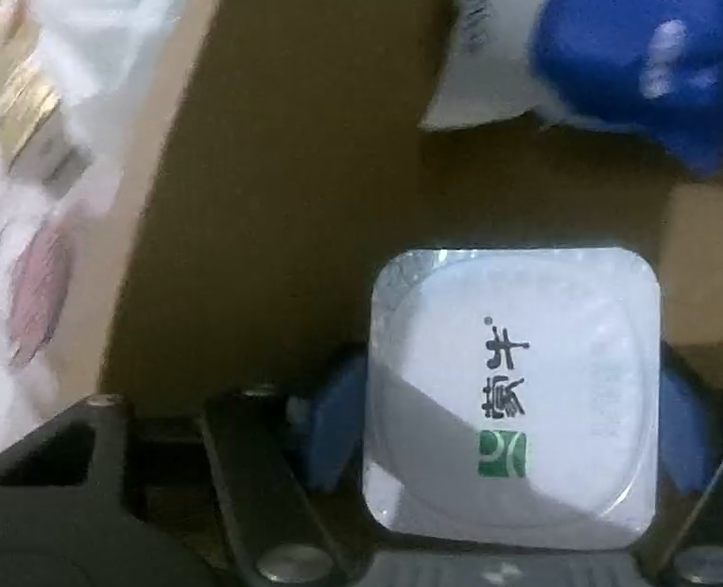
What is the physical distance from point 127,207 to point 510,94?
0.11 m

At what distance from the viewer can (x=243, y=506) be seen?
72 millimetres

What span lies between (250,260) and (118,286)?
0.04m

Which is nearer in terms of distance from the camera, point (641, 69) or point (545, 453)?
point (545, 453)

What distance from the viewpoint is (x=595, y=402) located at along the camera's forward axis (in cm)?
10.8

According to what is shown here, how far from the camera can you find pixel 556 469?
10.9 cm

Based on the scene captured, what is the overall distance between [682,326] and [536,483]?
0.300 ft

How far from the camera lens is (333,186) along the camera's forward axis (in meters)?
0.18

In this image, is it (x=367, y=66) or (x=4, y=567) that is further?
(x=367, y=66)

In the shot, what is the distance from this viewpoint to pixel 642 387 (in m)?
0.11

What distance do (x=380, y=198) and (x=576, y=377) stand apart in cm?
9.5

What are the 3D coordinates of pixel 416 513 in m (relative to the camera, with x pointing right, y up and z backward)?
(0.008, -0.038, -0.116)

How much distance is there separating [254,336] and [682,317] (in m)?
0.11

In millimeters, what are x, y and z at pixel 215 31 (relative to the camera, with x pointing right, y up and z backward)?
(-32, 53, -138)

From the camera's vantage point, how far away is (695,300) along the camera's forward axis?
17.6 centimetres

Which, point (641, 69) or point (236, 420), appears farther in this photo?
point (641, 69)

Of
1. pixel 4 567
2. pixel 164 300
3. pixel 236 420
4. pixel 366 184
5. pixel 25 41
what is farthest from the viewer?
pixel 25 41

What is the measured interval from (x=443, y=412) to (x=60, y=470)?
63 mm

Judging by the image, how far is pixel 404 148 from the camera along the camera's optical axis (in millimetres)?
194

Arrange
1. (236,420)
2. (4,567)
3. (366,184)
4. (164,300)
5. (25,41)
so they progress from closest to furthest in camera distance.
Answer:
1. (4,567)
2. (236,420)
3. (164,300)
4. (366,184)
5. (25,41)

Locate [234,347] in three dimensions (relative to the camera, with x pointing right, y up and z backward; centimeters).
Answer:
(-3.0, -1.3, -16.2)

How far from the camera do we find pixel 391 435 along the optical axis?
11.9cm

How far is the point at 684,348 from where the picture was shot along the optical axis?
176 millimetres
